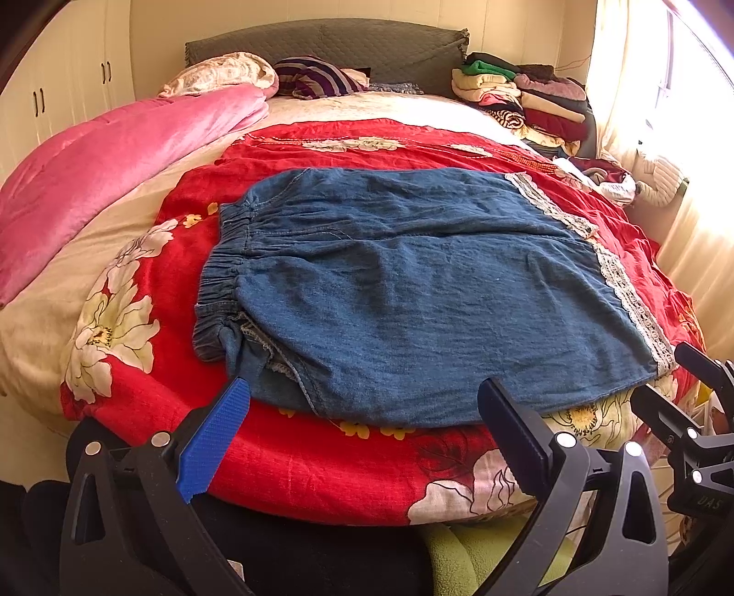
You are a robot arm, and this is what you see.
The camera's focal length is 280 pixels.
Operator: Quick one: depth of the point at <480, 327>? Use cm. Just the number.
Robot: 20.8
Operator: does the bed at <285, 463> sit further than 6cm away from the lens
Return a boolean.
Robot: true
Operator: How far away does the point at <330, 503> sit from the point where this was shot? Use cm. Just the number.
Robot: 13.1
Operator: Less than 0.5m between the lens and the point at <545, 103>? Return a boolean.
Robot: false
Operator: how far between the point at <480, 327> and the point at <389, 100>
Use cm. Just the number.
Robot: 138.8
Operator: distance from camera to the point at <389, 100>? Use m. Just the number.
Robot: 1.139
